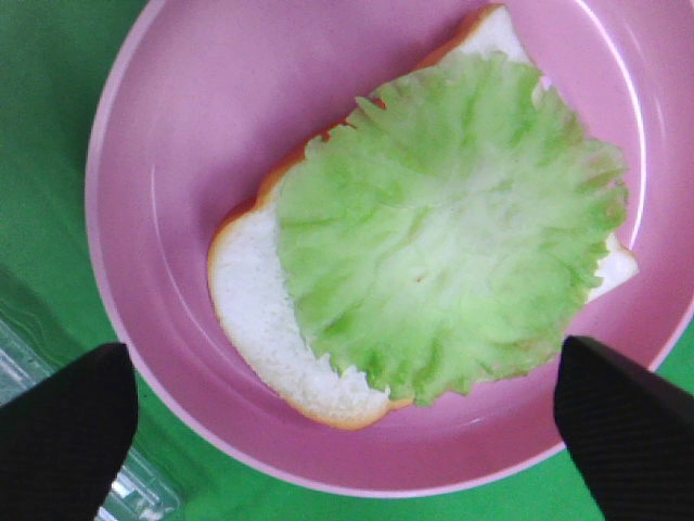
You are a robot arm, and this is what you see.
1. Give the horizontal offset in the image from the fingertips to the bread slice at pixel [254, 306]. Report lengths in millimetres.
left by 29 millimetres
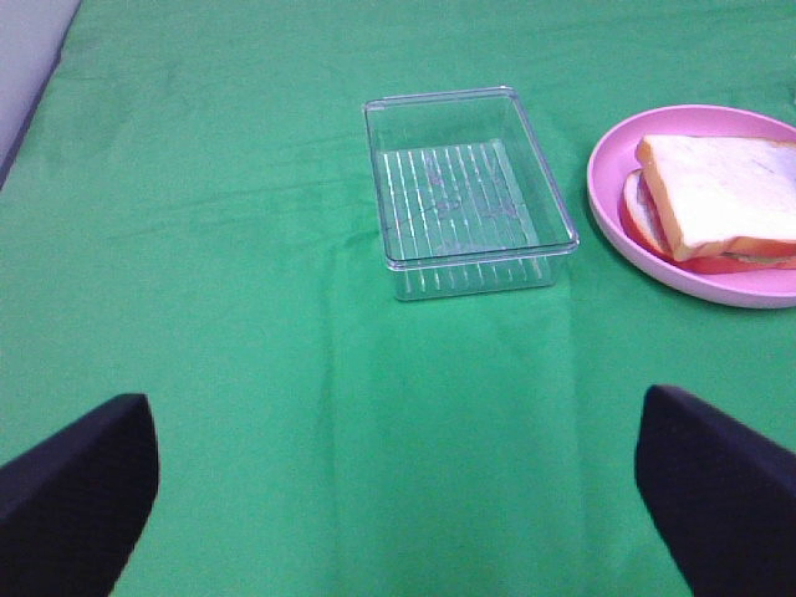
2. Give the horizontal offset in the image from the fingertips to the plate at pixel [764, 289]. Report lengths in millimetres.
right by 265 millimetres
